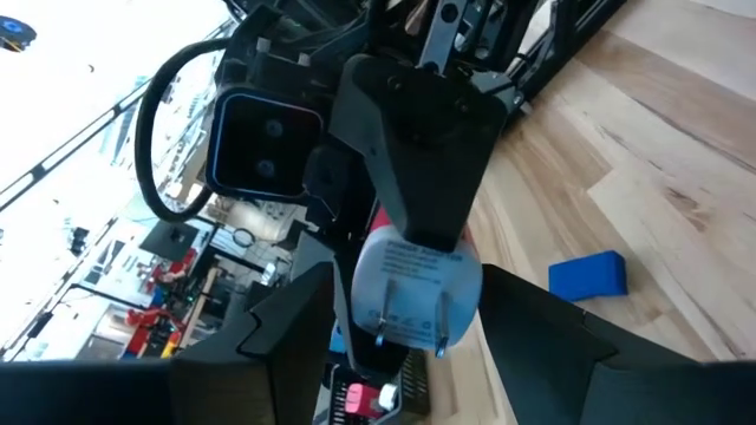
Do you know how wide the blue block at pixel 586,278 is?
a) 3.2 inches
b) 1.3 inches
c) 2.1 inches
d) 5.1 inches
b
